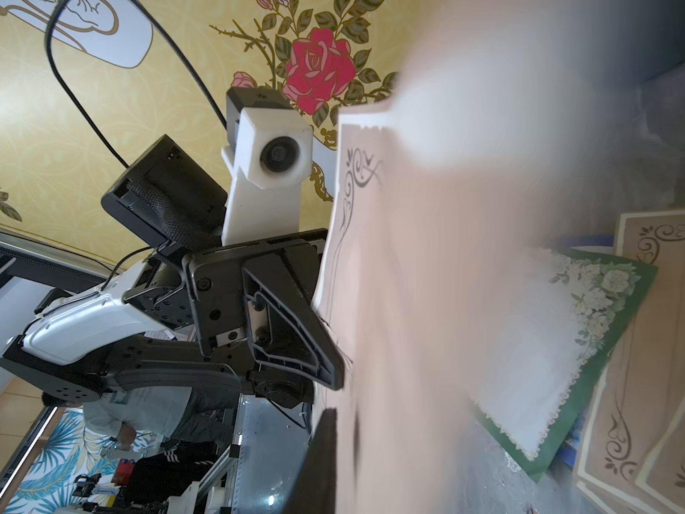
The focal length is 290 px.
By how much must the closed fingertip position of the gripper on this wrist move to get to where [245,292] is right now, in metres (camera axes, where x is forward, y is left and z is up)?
(0.061, 0.052, 0.033)

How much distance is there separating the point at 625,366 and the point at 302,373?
222 mm

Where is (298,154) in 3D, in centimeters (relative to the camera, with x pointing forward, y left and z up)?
(14.2, 2.1, 4.7)

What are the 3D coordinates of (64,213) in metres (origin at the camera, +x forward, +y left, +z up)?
(0.557, 0.542, 0.078)

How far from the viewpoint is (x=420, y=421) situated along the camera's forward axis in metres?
0.309

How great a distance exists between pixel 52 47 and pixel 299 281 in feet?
1.776

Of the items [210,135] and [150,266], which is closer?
[150,266]

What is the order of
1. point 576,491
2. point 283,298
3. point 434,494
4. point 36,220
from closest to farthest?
point 434,494 → point 283,298 → point 576,491 → point 36,220

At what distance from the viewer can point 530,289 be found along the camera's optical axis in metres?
0.282

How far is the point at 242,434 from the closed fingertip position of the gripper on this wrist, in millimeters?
806

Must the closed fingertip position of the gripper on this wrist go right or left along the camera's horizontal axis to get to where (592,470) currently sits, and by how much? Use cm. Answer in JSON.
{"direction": "right", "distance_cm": 16.6}

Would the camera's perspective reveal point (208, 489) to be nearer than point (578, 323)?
No

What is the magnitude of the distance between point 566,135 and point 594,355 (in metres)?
0.218

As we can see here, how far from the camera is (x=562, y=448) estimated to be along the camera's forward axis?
0.714 ft

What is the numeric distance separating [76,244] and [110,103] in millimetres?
319

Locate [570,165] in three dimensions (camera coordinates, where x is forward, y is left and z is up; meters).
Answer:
(0.297, -0.231, 0.087)

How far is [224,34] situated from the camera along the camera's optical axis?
0.426 metres

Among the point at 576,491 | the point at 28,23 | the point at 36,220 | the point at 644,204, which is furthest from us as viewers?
the point at 36,220

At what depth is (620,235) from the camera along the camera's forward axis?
0.229 metres

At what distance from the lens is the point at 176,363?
346 mm

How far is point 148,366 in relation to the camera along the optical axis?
0.333 meters

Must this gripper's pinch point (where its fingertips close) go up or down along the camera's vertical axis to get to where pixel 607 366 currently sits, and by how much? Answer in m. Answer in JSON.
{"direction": "down", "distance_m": 0.022}

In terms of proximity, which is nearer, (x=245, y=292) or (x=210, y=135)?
(x=245, y=292)

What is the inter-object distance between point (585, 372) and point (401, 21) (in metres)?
0.478

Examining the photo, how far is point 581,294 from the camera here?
0.241m

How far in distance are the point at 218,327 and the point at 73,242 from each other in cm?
66.1

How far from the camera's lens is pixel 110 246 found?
614mm
